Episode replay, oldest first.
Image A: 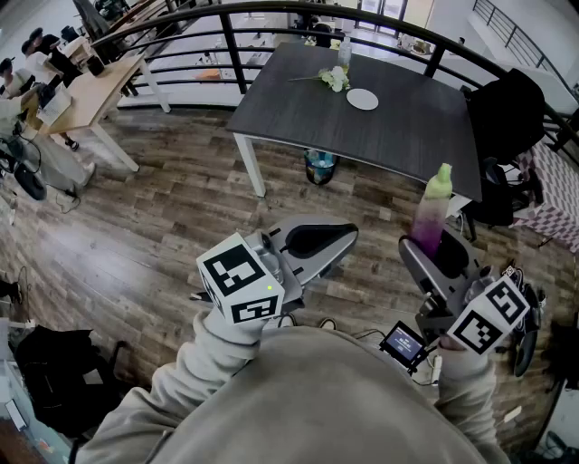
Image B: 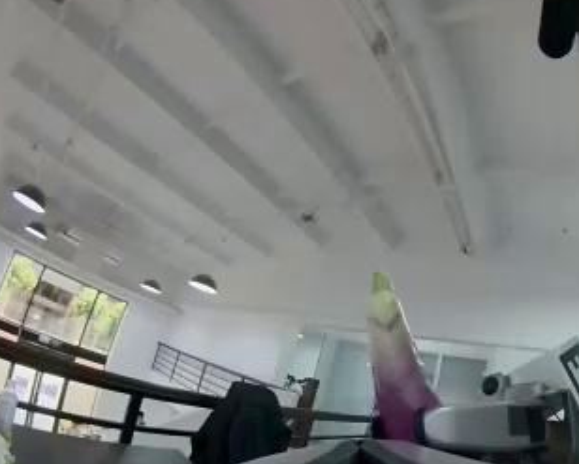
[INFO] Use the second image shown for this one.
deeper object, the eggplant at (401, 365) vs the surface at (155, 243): the surface at (155, 243)
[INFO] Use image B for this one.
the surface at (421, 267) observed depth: 3.8 metres
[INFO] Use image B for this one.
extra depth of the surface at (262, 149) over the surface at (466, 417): 3.6 metres
